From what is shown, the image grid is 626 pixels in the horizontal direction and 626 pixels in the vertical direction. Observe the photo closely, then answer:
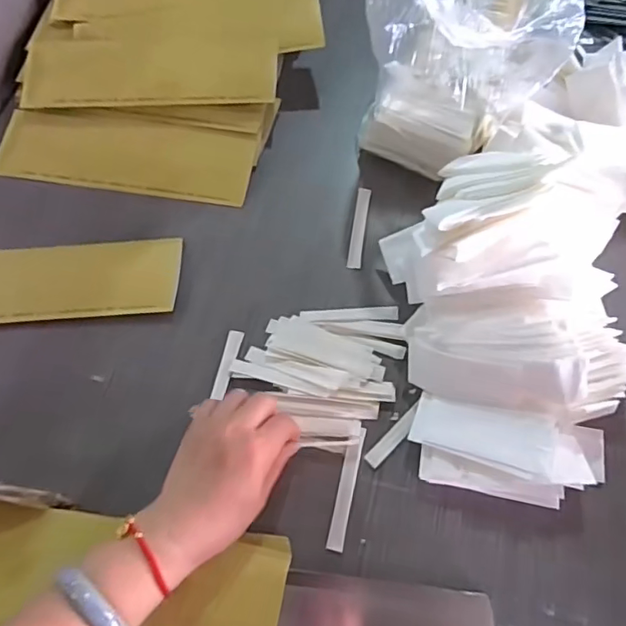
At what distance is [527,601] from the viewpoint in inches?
16.22

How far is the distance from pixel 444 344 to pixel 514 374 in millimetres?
57

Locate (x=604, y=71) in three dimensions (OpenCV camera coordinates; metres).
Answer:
(0.286, -0.238, 0.465)

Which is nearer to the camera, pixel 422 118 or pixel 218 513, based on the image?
pixel 218 513

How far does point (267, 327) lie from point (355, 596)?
0.447 meters

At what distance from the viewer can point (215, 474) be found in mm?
387

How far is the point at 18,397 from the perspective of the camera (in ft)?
1.645

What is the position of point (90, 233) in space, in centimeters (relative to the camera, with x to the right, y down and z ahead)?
(-22.9, -8.8, 57.2)

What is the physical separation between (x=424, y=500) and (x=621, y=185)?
318mm

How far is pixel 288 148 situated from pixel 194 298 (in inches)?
7.67

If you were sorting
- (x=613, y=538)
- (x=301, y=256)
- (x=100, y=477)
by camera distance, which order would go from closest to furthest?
(x=613, y=538), (x=100, y=477), (x=301, y=256)

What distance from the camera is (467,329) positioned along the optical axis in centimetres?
40.8

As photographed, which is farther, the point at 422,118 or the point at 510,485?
the point at 422,118

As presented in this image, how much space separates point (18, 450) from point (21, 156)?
305 millimetres

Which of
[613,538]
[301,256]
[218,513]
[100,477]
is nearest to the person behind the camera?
[218,513]

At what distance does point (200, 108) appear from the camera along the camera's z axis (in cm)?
56.4

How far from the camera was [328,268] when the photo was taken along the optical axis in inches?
20.50

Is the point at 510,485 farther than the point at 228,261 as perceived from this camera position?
No

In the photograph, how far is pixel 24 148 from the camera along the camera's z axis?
0.587 m

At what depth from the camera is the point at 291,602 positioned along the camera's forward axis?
73.8cm

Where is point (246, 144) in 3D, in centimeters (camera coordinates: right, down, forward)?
(-7.0, -18.2, 55.3)

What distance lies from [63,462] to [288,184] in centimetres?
32.6

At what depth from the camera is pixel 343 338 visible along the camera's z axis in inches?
19.28
